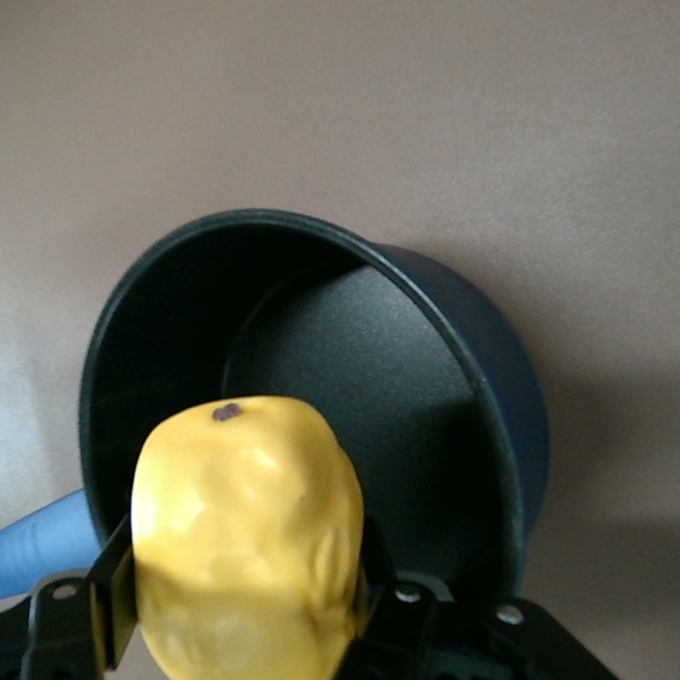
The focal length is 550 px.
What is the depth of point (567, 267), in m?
0.20
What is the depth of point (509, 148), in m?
0.20
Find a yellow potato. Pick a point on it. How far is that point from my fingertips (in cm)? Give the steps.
Where the fingertips would meet: pixel (255, 541), depth ≈ 16.4 cm
Yellow potato: pixel (248, 499), depth ≈ 11.9 cm
Ahead = object depth - fingertip depth = 11.9 - 16.4 = -4.5 cm
Right of the fingertips ≈ 0.2 cm
Down from the fingertips ≈ -2.6 cm
Total distance = √(ahead² + right² + down²) = √((-4.5)² + 0.2² + (-2.6)²) = 5.2 cm
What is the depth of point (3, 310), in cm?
41.8
